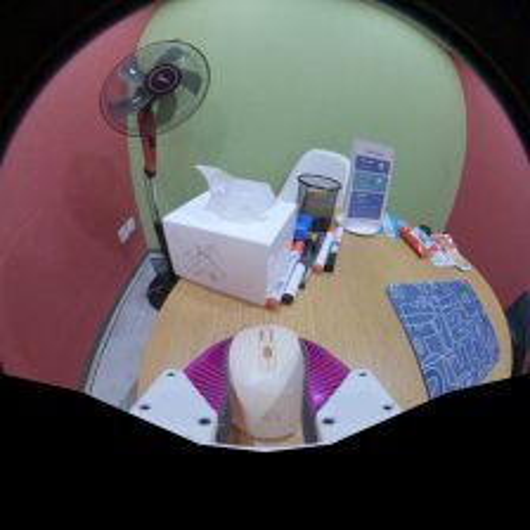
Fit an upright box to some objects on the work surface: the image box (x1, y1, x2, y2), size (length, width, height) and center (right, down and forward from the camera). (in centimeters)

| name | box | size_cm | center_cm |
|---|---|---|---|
| marker pen | [282, 239, 310, 305] | [12.7, 1.7, 1.7] | [5.0, 0.9, 29.9] |

